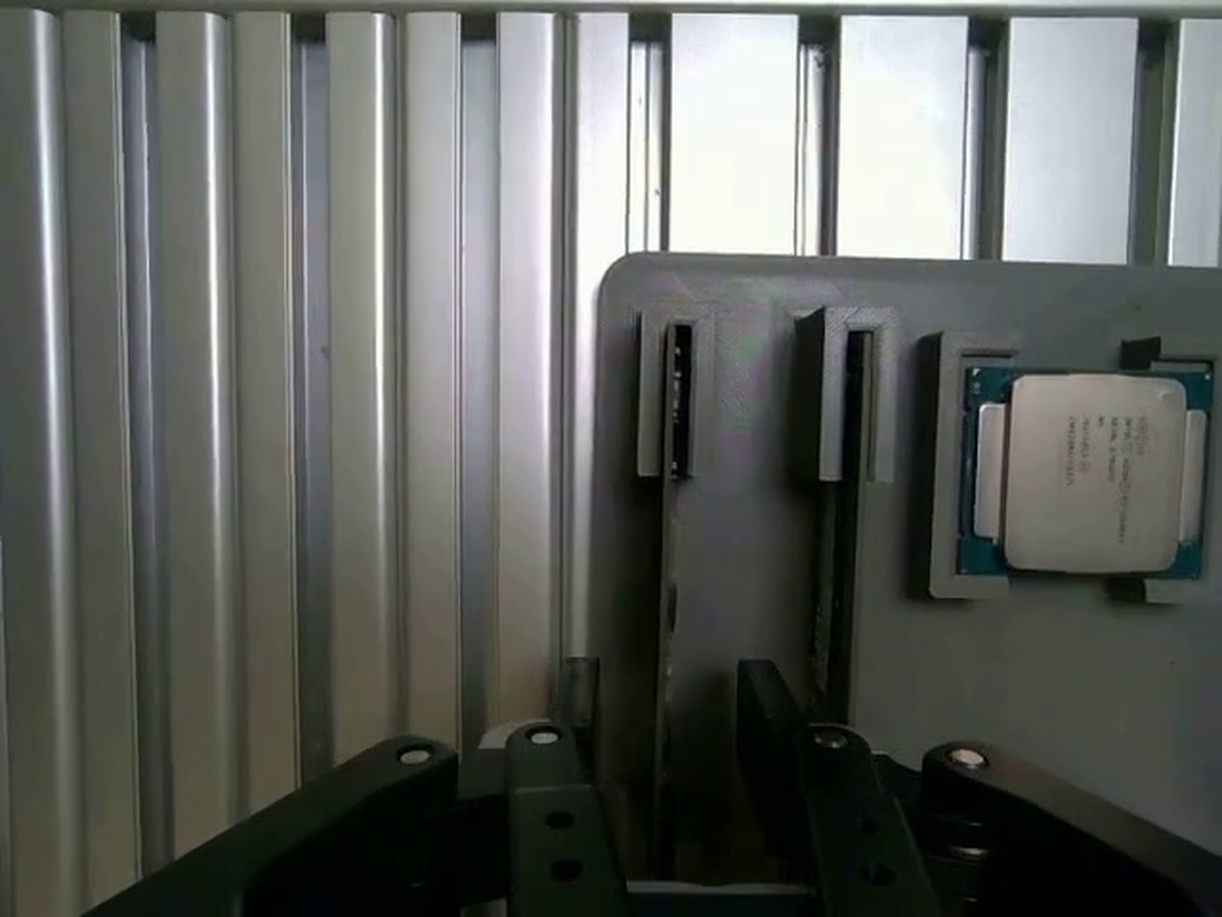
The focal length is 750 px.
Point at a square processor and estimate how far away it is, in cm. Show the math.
Position in the image: (1083, 463)
Edge pixels: (962, 470), (1203, 475)
Size in the image = √((1203 - 962)² + (475 - 470)²) = 241 px
Physical size ≈ 5.2 cm
Depth = focal length · physical size / size in the image = 750 · 5.2 / 241 = 16.2 cm
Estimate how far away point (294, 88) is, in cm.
17.9
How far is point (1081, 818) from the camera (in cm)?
8.6
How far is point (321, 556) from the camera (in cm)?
18.3
